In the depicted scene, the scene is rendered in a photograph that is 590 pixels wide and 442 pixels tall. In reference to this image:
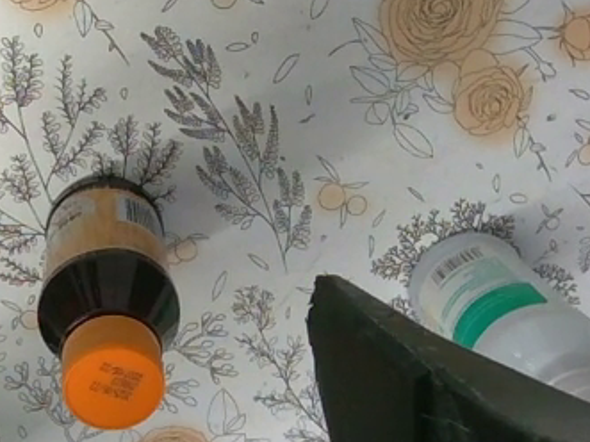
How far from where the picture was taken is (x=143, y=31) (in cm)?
26.3

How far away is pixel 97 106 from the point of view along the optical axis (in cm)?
27.0

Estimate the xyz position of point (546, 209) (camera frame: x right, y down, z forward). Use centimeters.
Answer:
(9.7, -0.5, 33.4)

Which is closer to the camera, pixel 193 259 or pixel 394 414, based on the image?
pixel 394 414

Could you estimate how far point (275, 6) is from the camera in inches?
10.65

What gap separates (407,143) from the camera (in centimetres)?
30.7

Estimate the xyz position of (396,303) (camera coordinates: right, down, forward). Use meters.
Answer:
(0.040, 0.034, 0.339)

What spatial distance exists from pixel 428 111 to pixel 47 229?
0.149 metres

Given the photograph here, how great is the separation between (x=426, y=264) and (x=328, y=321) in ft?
0.627

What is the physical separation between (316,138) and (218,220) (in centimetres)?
4.9

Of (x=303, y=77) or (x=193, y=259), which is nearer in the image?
(x=303, y=77)

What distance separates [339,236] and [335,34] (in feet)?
0.266

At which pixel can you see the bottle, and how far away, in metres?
[107,268], 0.225 metres

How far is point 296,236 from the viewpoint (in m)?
0.313

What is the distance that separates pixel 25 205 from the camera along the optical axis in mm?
280

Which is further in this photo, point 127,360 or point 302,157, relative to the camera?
point 302,157

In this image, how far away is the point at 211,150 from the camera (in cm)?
28.8

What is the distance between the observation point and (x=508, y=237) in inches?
13.26
